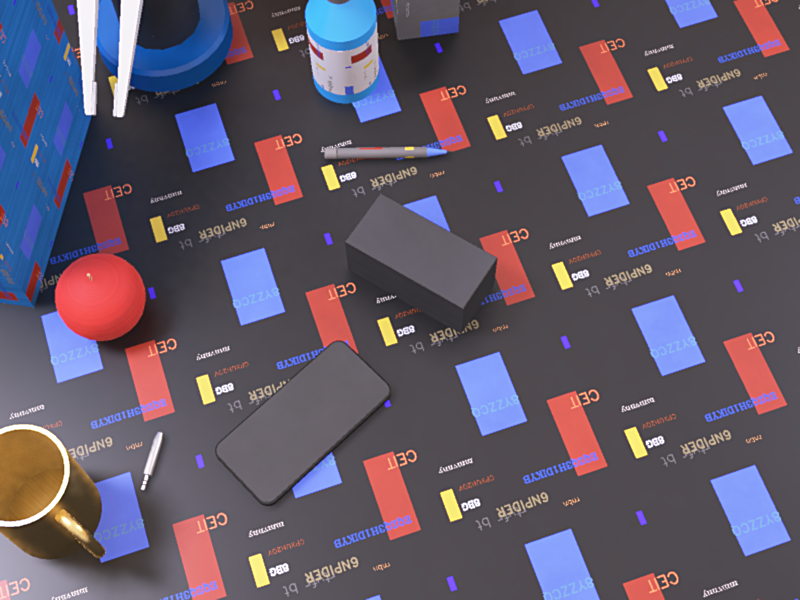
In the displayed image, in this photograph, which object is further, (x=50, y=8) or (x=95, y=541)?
(x=50, y=8)

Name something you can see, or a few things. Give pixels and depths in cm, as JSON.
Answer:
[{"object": "plug", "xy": [152, 458], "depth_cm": 109.1}, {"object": "phone", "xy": [302, 422], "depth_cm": 110.2}]

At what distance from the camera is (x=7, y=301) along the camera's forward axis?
1.157 m

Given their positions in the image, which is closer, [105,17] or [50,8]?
[50,8]

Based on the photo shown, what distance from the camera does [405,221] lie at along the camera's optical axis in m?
1.129

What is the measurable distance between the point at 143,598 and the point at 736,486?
20.29 inches

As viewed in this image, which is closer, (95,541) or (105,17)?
(95,541)

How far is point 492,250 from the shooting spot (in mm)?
1180

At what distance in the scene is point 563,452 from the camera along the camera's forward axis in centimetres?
109.6

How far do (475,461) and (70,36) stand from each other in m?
0.612

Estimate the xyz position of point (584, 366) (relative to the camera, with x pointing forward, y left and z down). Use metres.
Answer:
(1.130, -0.167, 0.060)

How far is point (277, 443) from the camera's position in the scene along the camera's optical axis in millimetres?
1095

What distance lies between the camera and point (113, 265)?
3.621ft

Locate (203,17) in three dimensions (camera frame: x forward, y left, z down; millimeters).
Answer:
(1254, 197, -284)

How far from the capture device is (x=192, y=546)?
1.066 metres

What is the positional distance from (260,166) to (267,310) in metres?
0.155

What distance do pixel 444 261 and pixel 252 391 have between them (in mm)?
208

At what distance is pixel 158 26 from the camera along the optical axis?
120.6 cm
